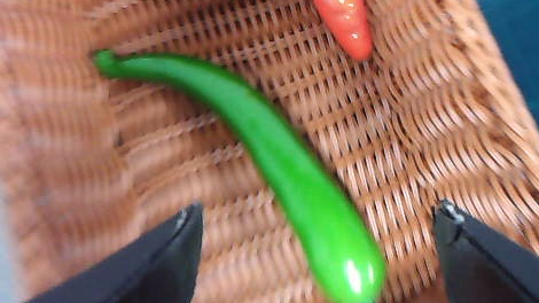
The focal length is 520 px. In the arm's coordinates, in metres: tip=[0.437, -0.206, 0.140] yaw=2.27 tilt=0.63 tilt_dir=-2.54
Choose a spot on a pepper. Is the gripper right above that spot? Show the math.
Pepper: at (289, 164)
Going straight down, the gripper lands at: (307, 233)
Error right in the picture ≈ -0.007 m
Error up in the picture ≈ 0.028 m
Picture right, in the arm's axes = (cos(yaw), sin(yaw)) = (cos(2.27), sin(2.27)) = (-0.644, 0.765)
Picture up, in the arm's axes = (-sin(yaw), cos(yaw)) = (-0.765, -0.644)
Move = error right × picture right + error up × picture up = -0.007 × (-0.644, 0.765) + 0.028 × (-0.765, -0.644) = (-0.017, -0.023) m
Goal = tip + move = (0.437, -0.206) + (-0.017, -0.023) = (0.420, -0.229) m
Distance to move = √((-0.017)² + (-0.023)²) = 0.029 m
Lined up (within 0.02 m)? 0.029 ≥ 0.02, so no
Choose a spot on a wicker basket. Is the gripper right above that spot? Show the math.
Wicker basket: at (439, 125)
Going straight down, the gripper lands at: (307, 233)
Error right in the picture ≈ 0.061 m
Error up in the picture ≈ 0.047 m
Picture right, in the arm's axes = (cos(yaw), sin(yaw)) = (cos(2.27), sin(2.27)) = (-0.644, 0.765)
Picture up, in the arm's axes = (-sin(yaw), cos(yaw)) = (-0.765, -0.644)
Move = error right × picture right + error up × picture up = 0.061 × (-0.644, 0.765) + 0.047 × (-0.765, -0.644) = (-0.075, 0.016) m
Goal = tip + move = (0.437, -0.206) + (-0.075, 0.016) = (0.362, -0.190) m
Distance to move = √((-0.075)² + 0.016²) = 0.077 m
Lined up (within 0.02 m)? 0.077 ≥ 0.02, so no
